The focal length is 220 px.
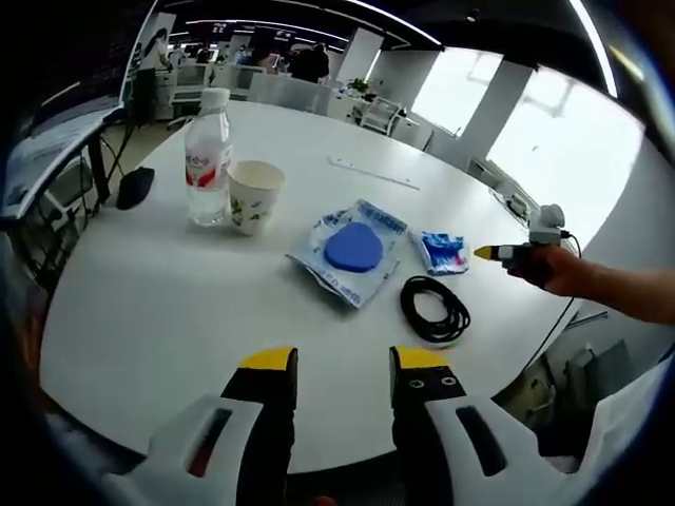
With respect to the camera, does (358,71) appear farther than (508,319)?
Yes

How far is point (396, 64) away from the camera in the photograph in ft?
13.38

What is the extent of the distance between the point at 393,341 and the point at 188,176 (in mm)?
307

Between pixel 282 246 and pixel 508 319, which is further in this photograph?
pixel 508 319

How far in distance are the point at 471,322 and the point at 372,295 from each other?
0.605ft

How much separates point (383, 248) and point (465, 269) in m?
0.20

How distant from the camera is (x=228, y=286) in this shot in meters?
0.21

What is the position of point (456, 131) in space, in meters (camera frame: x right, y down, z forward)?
(1.751, -1.877, 2.806)

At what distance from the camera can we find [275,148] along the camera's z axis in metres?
0.49

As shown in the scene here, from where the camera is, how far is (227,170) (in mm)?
223

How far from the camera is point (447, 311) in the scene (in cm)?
30.1

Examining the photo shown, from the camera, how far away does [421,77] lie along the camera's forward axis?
11.205 feet

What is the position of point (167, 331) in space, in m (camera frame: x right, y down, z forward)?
(-0.168, 0.077, 0.152)

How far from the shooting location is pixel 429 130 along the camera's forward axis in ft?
10.82

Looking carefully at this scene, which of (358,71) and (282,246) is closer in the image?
(282,246)

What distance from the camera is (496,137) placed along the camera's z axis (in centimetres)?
214.3

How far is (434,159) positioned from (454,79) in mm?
3343

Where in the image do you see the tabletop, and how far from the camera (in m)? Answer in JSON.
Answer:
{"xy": [157, 307], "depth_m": 0.161}
